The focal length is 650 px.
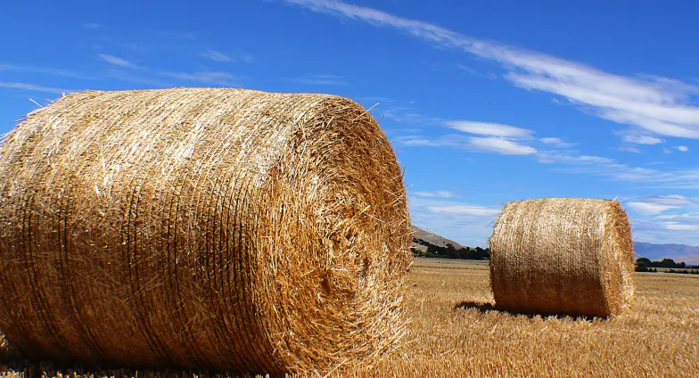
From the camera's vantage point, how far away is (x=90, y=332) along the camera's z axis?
507 centimetres

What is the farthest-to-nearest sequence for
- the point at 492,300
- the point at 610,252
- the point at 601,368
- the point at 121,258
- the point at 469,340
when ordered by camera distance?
the point at 492,300
the point at 610,252
the point at 469,340
the point at 601,368
the point at 121,258

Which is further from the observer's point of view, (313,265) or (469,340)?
(469,340)

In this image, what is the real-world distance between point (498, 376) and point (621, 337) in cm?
320

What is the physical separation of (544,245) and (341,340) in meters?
4.80

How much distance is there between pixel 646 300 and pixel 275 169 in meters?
10.6

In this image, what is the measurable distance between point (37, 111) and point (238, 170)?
2.35m

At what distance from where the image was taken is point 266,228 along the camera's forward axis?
177 inches

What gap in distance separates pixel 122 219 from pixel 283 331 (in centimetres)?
142

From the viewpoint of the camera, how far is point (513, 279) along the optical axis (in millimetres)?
9711

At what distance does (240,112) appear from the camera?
17.0 ft

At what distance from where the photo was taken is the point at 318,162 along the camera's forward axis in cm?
545

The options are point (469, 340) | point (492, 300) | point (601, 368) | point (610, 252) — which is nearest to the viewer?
point (601, 368)

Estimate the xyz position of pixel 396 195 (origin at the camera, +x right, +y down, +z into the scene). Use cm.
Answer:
(50, 7, 696)

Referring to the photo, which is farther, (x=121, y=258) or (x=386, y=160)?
(x=386, y=160)

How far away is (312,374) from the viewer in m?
5.21

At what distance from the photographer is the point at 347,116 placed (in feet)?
19.0

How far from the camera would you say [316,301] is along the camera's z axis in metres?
5.37

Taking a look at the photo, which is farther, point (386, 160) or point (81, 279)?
point (386, 160)

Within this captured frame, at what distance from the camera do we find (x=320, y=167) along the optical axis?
550 cm

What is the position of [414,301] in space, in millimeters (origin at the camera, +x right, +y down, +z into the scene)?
(1018, 1776, 10258)

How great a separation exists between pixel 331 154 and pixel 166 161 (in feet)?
4.78

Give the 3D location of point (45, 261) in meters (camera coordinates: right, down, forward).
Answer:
(-2.32, 0.55, 4.97)
